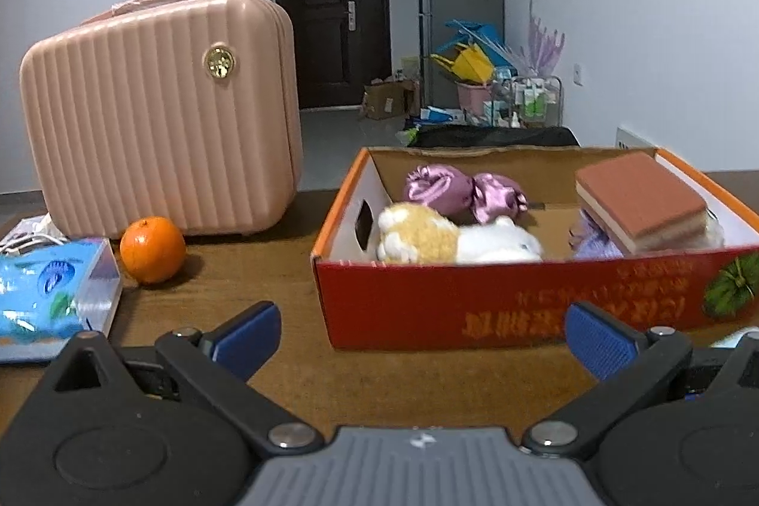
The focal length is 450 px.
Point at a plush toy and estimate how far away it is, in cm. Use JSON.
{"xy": [415, 233], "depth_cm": 31.3}
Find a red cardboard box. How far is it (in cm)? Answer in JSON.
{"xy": [378, 306], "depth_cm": 26.5}
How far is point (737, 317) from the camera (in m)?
0.275
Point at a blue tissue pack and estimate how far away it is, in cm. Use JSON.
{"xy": [73, 303], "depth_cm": 23.5}
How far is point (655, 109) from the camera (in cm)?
124.1
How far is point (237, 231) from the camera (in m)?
0.419
